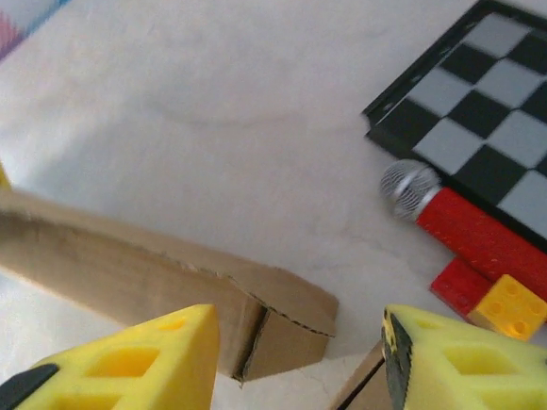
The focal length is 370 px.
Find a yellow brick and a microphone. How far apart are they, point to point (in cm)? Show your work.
Yellow brick: pixel (510, 310), depth: about 23.0 cm
Microphone: pixel (496, 252), depth: about 26.5 cm
Gap in the image plane: about 3.2 cm
Depth gap = 26.5 - 23.0 = 3.5 cm
Total distance = sqrt(gap in the image plane^2 + depth gap^2) = sqrt(3.2^2 + 3.5^2) = 4.7 cm
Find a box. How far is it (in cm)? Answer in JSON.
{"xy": [135, 275], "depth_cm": 17.9}
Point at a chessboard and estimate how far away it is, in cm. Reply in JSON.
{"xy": [496, 107], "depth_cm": 31.0}
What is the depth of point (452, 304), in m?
0.280
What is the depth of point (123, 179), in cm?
43.4
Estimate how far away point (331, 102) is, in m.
0.406
